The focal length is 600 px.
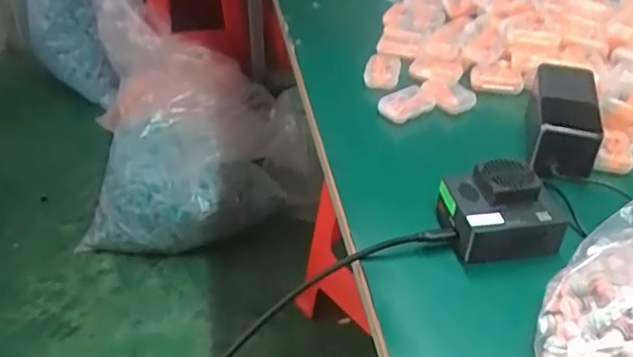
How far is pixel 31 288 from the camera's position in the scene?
4.487ft

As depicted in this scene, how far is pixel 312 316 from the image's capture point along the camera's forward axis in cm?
120.3

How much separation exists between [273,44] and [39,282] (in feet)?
2.50

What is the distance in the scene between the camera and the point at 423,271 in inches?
17.15

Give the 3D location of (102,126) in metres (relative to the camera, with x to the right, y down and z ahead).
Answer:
(-0.632, -0.153, 1.779)

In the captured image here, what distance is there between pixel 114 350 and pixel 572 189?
1006mm

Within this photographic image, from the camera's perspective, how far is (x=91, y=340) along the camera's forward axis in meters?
1.25

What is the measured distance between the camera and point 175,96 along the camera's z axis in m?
1.35

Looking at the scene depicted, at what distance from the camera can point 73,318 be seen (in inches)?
50.43

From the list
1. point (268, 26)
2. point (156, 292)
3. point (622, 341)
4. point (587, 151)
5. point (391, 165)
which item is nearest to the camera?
point (622, 341)

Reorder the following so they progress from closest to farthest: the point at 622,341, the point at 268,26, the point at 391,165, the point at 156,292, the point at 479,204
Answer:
the point at 622,341 < the point at 479,204 < the point at 391,165 < the point at 268,26 < the point at 156,292

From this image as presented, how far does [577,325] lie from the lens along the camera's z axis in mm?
351

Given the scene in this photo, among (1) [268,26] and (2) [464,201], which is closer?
(2) [464,201]

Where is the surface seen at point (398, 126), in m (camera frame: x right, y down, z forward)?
(0.079, -0.050, 0.581)

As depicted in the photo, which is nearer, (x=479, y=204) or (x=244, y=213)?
(x=479, y=204)

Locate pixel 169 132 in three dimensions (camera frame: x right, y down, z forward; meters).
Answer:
(-0.312, -0.097, 1.277)

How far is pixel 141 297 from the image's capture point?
1.32m

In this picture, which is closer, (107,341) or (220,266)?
(107,341)

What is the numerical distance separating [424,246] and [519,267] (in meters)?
0.07

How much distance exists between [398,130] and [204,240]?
0.84 m

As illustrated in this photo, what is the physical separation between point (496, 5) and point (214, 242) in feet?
2.76

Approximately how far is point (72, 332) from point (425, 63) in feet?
3.21

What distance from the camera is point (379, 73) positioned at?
2.021ft
